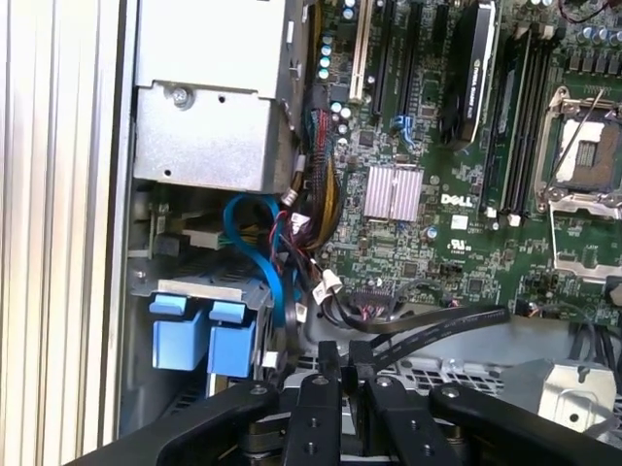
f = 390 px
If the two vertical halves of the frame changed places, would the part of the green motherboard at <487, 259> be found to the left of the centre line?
yes

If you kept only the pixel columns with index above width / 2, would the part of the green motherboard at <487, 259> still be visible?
yes

